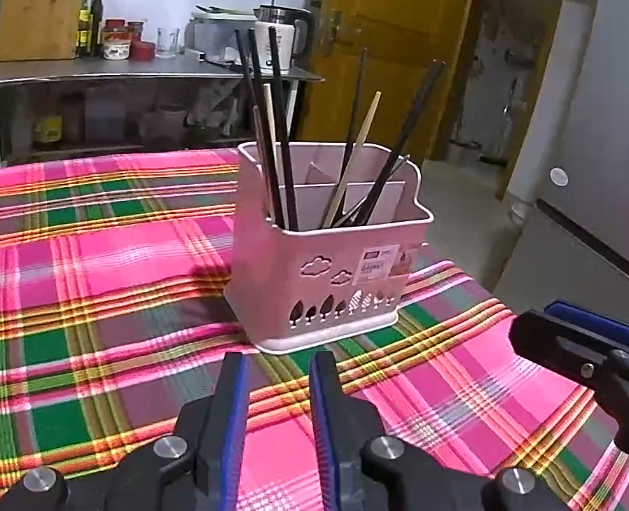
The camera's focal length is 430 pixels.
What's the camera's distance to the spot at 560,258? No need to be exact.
109cm
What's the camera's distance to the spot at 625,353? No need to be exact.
12cm
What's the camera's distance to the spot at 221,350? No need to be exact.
33cm
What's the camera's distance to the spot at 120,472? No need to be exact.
7cm
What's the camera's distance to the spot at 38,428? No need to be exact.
22cm
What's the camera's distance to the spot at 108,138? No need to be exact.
146cm
